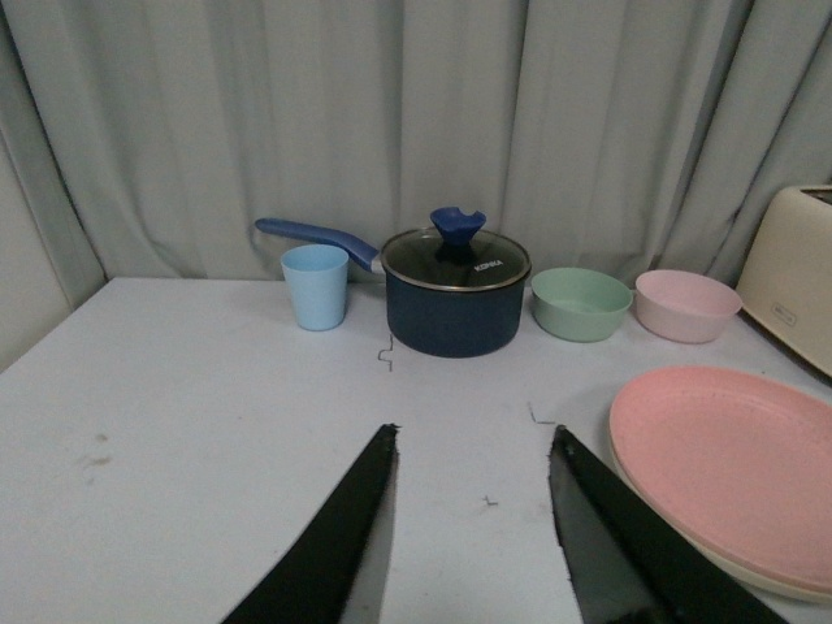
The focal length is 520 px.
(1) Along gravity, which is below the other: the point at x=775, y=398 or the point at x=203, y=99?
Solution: point at x=775, y=398
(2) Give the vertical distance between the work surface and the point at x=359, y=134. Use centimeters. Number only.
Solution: 21.0
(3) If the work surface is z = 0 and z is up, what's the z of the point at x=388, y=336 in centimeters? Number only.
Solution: 0.0
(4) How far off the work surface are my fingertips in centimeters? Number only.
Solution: 26.1
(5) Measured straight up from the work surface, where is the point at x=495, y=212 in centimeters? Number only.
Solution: 11.7
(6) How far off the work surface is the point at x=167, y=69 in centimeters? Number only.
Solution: 27.9
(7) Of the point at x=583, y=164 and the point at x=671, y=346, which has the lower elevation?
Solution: point at x=671, y=346
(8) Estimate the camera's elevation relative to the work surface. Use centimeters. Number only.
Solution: 33.1
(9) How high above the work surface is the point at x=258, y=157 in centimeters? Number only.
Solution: 18.3
